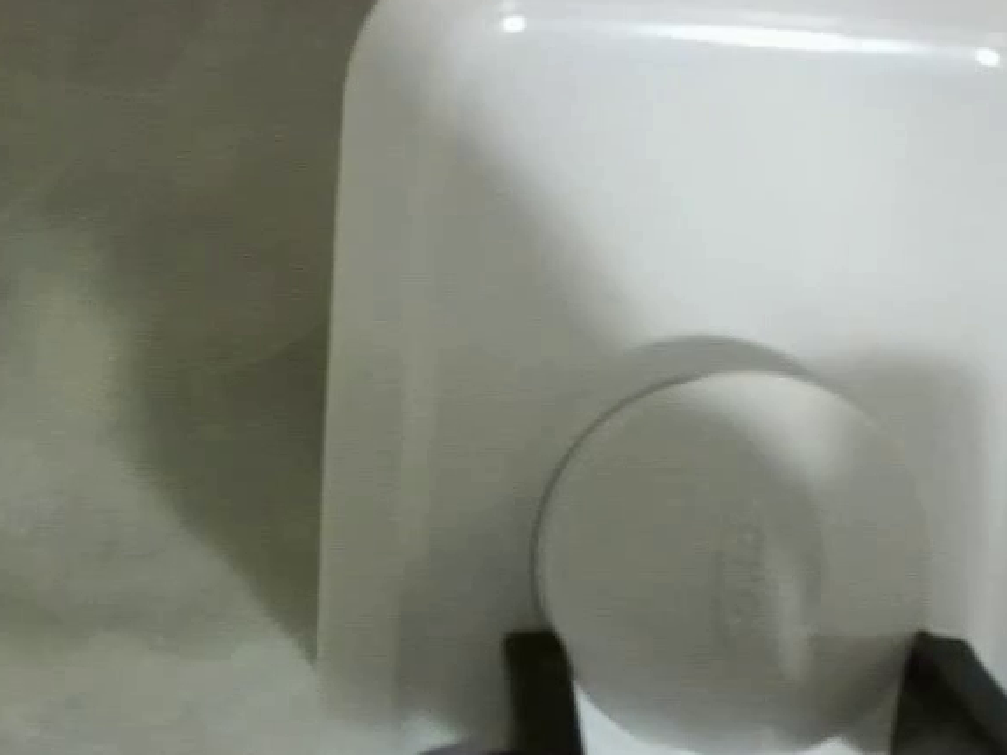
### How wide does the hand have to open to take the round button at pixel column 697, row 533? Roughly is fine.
5 cm.

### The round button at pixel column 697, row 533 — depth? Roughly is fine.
16 cm.

